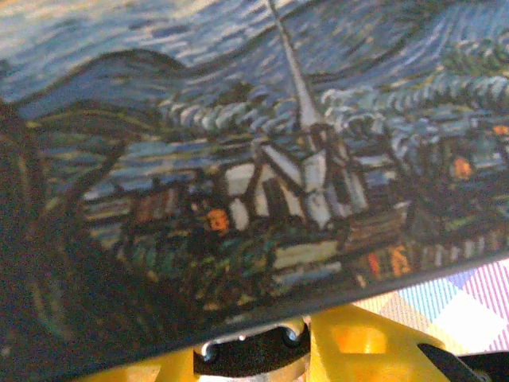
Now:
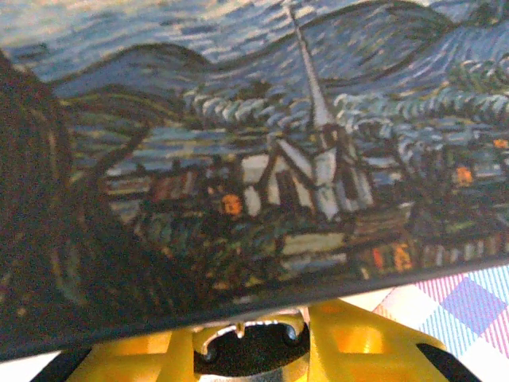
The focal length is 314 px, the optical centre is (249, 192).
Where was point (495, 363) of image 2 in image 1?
[475, 313]
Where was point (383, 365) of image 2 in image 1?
on the gripper
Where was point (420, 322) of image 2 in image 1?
hidden
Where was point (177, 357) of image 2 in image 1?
on the gripper
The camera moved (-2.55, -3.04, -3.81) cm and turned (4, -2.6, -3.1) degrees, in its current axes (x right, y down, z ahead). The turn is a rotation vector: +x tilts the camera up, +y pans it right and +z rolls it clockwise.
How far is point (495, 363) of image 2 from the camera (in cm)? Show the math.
In image 1: (475, 313)
Lens distortion: small
With the camera's turn undone = (475, 313) rotated by (-4, 2.6, 3.1) degrees = (497, 357)
Parallax in y = 357 - 363 = -6 px, too small to triangulate
Estimated depth ≈ 60.5 cm
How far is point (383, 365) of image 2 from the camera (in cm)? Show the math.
In image 1: it moves with the camera, so can't triangulate
Estimated depth ≈ 5.5 cm
